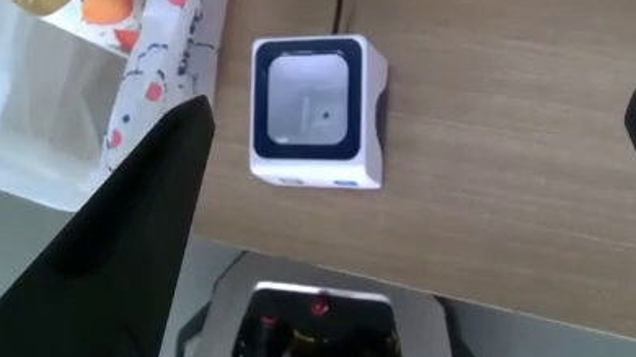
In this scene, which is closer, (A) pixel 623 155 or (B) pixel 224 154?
(A) pixel 623 155

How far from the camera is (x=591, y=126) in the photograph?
391 mm

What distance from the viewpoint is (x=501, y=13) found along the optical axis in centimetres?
42.1

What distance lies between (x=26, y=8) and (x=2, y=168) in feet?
0.423

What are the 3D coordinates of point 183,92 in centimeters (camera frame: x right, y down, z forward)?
(-10.8, -7.1, 44.3)

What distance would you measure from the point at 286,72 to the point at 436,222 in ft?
0.543

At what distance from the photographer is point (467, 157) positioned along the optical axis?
416mm

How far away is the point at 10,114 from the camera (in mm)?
465

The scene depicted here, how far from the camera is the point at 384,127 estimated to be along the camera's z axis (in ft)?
1.442

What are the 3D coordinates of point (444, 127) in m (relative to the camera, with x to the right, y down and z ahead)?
(0.103, -0.042, 0.425)

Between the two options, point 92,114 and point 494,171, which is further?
point 92,114

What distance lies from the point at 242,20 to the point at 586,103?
1.028 ft

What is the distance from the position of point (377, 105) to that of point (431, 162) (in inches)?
2.55

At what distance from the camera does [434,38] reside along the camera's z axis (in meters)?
0.436

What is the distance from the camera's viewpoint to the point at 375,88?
0.410 metres

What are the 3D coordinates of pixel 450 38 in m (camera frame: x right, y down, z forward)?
(0.112, -0.118, 0.432)

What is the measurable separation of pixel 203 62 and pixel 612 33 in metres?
0.341

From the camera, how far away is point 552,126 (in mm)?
399

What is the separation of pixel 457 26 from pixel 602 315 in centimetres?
25.2

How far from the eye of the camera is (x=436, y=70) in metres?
0.432
